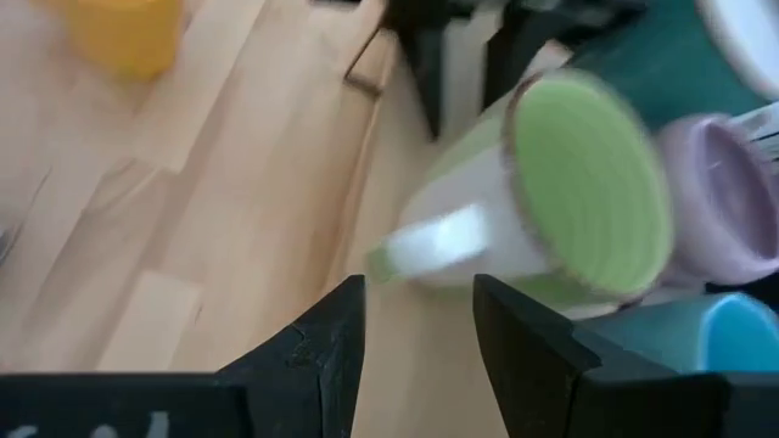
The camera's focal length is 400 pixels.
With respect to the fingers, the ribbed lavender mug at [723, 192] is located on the right.
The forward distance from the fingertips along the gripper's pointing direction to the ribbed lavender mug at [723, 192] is 0.109m.
